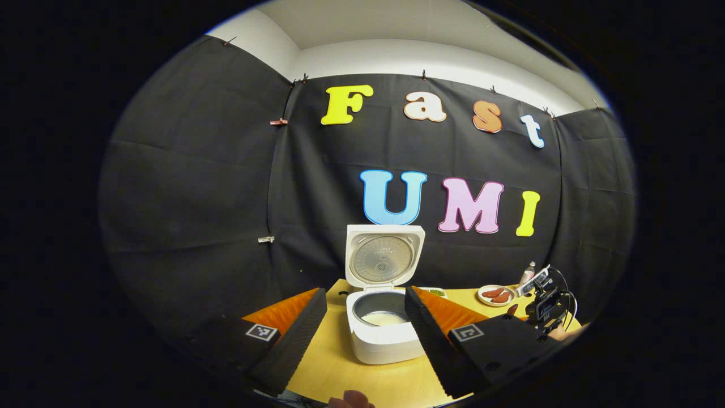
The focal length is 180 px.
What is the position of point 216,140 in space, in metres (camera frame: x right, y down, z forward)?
(-0.643, -0.335, 0.549)

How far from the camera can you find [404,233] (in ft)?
1.777

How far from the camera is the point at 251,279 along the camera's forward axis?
0.787 metres

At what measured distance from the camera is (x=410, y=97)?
856 mm

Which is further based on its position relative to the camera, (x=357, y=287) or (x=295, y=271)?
(x=295, y=271)

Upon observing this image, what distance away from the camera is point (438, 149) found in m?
0.857

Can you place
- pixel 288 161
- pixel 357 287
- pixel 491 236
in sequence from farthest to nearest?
pixel 288 161 > pixel 491 236 > pixel 357 287

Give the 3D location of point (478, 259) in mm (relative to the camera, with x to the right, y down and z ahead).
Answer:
(659, 337, 834)

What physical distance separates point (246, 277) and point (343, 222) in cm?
65.5

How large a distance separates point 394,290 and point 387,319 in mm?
126

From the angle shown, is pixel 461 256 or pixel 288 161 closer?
pixel 461 256

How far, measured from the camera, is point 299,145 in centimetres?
96.2

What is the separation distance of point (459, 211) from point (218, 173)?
1183mm

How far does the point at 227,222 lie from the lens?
674mm

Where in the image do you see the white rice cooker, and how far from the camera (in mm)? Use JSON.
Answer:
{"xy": [382, 340], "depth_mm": 296}

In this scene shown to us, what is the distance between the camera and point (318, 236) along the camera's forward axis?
997 millimetres

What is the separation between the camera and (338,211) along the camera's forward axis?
977 millimetres

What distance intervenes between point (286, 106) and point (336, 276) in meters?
1.292
